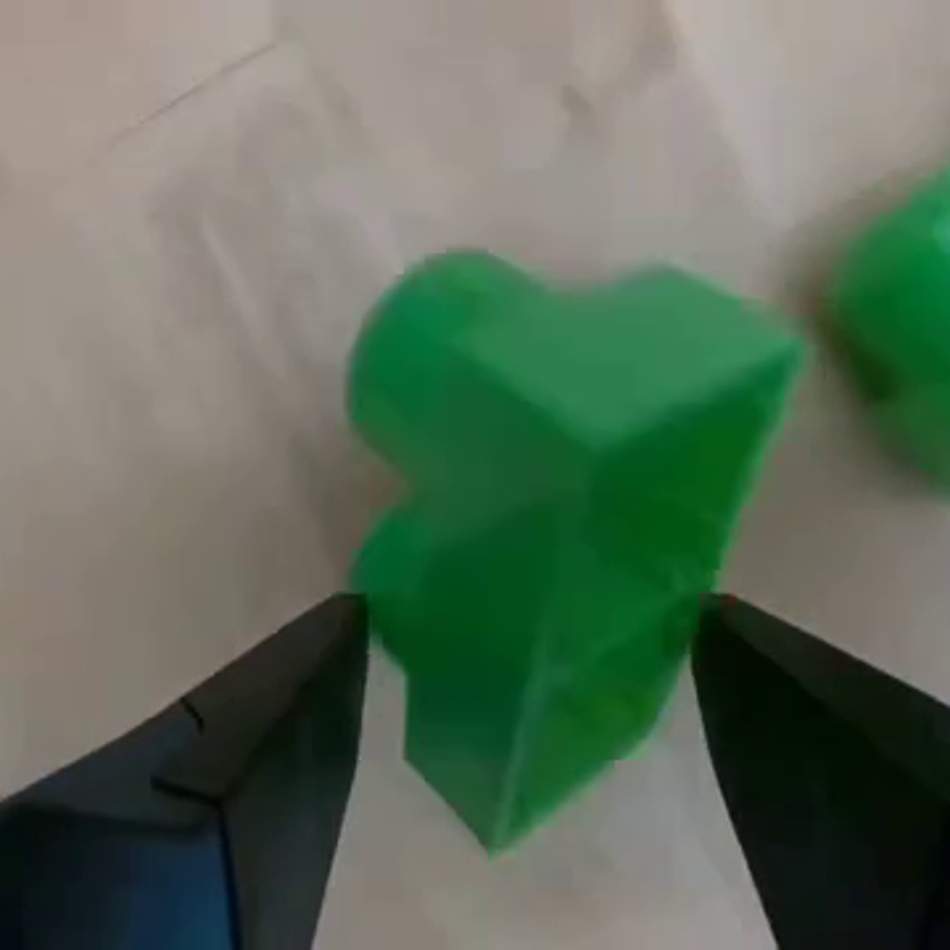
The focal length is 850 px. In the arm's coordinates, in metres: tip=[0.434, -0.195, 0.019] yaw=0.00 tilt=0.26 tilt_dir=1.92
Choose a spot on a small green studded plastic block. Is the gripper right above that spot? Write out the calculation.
Small green studded plastic block: at (544, 539)
Going straight down, the gripper lands at: (537, 623)
Offset right in the picture: about 0.000 m
Offset up in the picture: about 0.017 m
Picture right, in the arm's axes = (cos(yaw), sin(yaw)) = (cos(0.00), sin(0.00)) = (1.000, 0.000)
Picture up, in the arm's axes = (-sin(yaw), cos(yaw)) = (0.000, 1.000)
Move = offset right * picture right + offset up * picture up = 0.000 * (1.000, 0.000) + 0.017 * (0.000, 1.000) = (0.000, 0.017) m
Target = tip + move = (0.434, -0.195) + (0.000, 0.017) = (0.434, -0.178) m
Distance to move = sqrt(0.000^2 + 0.017^2) = 0.017 m
Lined up (within 0.02 m)? 0.017 < 0.02, so yes
